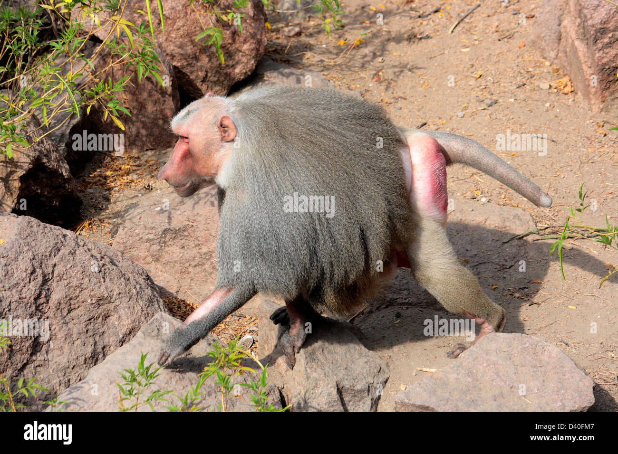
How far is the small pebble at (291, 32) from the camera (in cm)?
918.8
